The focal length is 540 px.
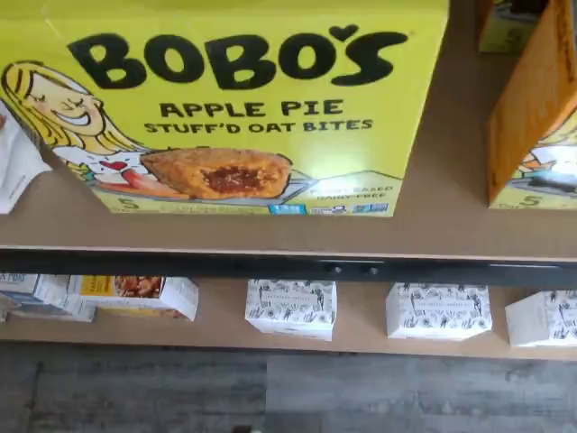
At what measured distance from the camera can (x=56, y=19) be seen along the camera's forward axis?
160mm

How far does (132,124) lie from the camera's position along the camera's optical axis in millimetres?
207

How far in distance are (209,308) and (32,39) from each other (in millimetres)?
801

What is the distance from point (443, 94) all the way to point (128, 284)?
56.7 centimetres

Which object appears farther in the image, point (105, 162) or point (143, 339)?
point (143, 339)

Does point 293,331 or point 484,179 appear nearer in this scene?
point 484,179

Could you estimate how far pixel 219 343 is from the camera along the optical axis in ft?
3.024

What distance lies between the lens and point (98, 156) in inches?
9.23

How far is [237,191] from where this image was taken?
260mm

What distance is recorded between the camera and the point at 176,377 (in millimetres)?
979

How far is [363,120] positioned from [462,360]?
84.2 centimetres

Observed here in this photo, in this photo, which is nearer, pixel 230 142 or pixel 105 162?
pixel 230 142

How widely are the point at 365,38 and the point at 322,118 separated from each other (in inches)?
1.71

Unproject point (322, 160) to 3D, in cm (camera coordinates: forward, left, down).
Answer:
(23.0, -1.1, -2.8)

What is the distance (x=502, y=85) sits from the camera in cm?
30.7

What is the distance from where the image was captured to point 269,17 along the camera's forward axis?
0.509 ft

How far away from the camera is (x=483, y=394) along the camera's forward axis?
93.3 centimetres

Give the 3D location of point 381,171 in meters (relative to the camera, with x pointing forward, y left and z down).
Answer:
(0.240, -0.038, -0.024)

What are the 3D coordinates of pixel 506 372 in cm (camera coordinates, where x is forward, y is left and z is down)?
(94.2, -36.2, 25.0)

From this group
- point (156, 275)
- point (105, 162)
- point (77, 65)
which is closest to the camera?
point (77, 65)

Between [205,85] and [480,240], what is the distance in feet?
0.560

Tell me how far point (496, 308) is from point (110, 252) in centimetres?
75.4

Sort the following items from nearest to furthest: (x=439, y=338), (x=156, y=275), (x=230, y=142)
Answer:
(x=230, y=142) → (x=156, y=275) → (x=439, y=338)
